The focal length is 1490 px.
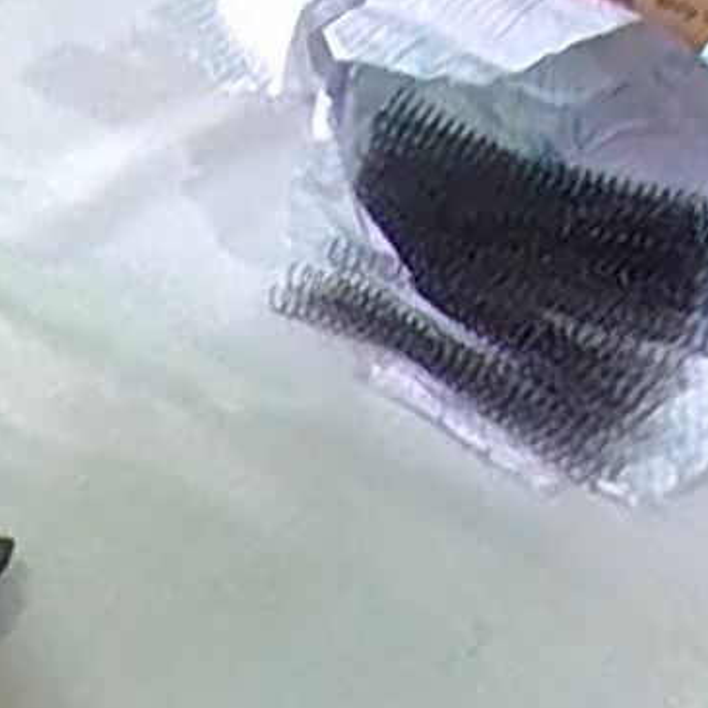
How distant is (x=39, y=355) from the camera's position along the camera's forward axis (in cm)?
59.9

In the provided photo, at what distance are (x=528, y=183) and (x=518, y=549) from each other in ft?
0.694

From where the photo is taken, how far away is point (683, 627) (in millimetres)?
529

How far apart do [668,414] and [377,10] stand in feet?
0.688

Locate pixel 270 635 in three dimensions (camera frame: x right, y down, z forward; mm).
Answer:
(-28, 95, 495)

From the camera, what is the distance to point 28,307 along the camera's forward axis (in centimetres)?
62.2

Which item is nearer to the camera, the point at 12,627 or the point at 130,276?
the point at 12,627

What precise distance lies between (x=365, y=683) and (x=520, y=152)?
30.3 cm

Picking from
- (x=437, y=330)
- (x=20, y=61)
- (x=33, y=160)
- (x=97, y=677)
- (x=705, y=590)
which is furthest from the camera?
(x=20, y=61)

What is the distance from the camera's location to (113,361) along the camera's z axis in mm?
598

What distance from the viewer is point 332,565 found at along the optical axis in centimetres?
52.2

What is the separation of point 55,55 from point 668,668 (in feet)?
1.585

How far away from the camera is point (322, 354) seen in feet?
2.034

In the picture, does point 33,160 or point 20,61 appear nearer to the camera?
point 33,160

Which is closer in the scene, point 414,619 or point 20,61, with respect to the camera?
point 414,619

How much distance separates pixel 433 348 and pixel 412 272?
0.177 feet

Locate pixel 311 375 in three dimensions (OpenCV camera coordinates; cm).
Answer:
(-1.8, 0.9, 60.7)

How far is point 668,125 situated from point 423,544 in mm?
225

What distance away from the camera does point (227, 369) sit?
0.599 meters

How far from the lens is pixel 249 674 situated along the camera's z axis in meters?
0.485

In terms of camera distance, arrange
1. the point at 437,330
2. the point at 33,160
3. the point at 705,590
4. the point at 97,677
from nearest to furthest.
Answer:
the point at 97,677 → the point at 705,590 → the point at 437,330 → the point at 33,160

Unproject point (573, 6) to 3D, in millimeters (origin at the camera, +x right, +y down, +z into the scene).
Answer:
(91, -146, 653)

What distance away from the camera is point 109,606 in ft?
1.651
